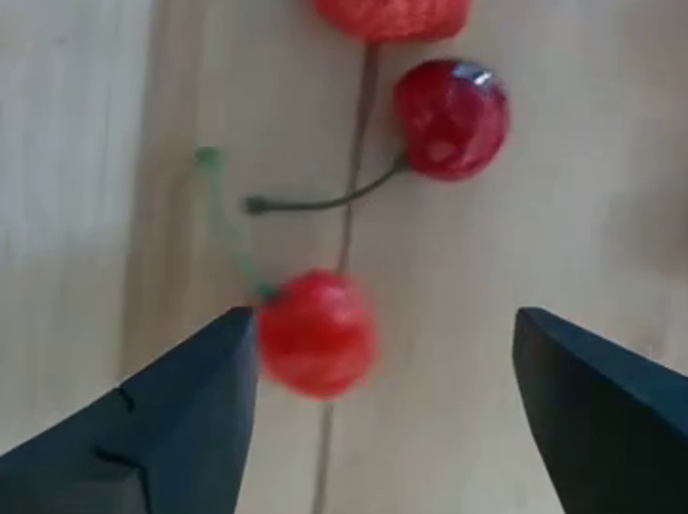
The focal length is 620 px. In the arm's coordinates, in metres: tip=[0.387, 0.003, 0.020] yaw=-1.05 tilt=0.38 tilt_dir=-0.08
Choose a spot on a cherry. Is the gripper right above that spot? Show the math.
Cherry: pixel (315, 332)
Where the gripper would land: (371, 310)
Error right in the image ≈ -0.012 m
Error up in the image ≈ -0.003 m
Image right, in the arm's axes = (cos(yaw), sin(yaw)) = (cos(-1.05), sin(-1.05)) = (0.498, -0.867)
Image up, in the arm's axes = (-sin(yaw), cos(yaw)) = (0.867, 0.498)
Move = error right * image right + error up * image up = -0.012 * (0.498, -0.867) + (-0.003) * (0.867, 0.498) = (-0.009, 0.009) m
New position = tip + move = (0.387, 0.003) + (-0.009, 0.009) = (0.378, 0.012) m
Length of the move = sqrt((-0.009)^2 + 0.009^2) = 0.013 m
Lined up (within 0.02 m)? 0.013 < 0.02, so yes
